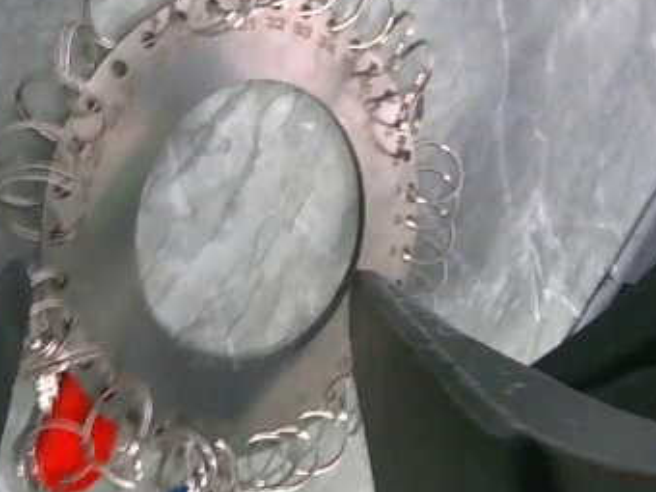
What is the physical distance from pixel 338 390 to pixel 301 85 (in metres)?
0.104

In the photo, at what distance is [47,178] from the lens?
7.08 inches

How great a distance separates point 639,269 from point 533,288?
95 millimetres

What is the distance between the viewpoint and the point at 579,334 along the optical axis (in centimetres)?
21.0

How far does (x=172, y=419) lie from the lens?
0.720 feet

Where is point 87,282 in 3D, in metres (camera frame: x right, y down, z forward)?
(-0.063, 0.010, 0.193)

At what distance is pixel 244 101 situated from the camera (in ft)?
0.714

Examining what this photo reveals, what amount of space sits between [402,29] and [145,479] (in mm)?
166

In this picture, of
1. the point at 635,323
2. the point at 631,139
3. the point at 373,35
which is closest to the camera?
the point at 635,323

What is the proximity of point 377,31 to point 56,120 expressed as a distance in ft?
0.383

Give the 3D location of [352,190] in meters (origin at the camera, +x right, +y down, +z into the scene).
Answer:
(0.007, -0.019, 0.254)

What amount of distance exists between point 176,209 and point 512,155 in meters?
0.158

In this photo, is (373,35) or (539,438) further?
(373,35)

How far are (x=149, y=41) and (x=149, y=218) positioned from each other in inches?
1.88

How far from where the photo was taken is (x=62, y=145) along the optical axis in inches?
7.13

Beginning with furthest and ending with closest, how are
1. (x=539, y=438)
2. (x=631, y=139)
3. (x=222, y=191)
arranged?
(x=631, y=139), (x=222, y=191), (x=539, y=438)

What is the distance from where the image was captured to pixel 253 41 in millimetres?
217

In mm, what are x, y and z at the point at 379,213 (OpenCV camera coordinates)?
(17, -12, 265)

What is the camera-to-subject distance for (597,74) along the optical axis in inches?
13.70

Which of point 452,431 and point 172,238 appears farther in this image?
point 172,238

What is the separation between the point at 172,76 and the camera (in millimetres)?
200

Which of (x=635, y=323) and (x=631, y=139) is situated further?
(x=631, y=139)

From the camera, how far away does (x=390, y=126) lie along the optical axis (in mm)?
262
